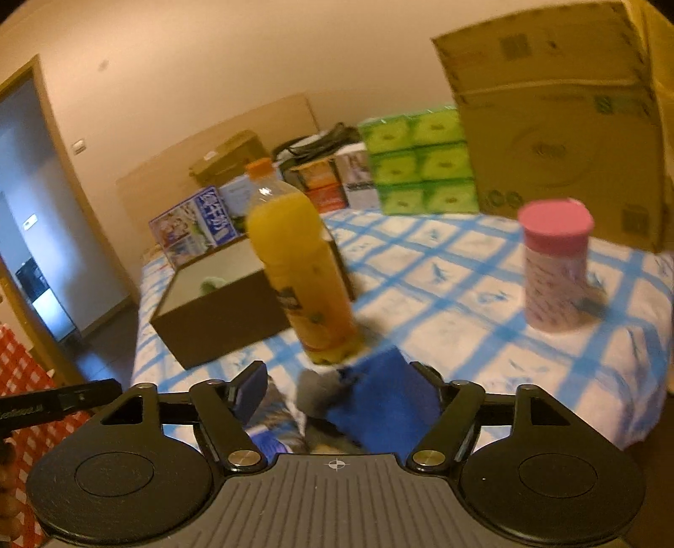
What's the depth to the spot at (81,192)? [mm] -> Estimated at 1363 millimeters.
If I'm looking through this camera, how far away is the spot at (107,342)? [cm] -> Depth: 219 centimeters.
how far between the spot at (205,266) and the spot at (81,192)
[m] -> Estimated: 1.50 meters.
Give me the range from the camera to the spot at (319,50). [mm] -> That's 1429 millimeters.
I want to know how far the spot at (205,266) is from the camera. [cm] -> Around 68 centimeters.
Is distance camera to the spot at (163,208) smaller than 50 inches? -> No
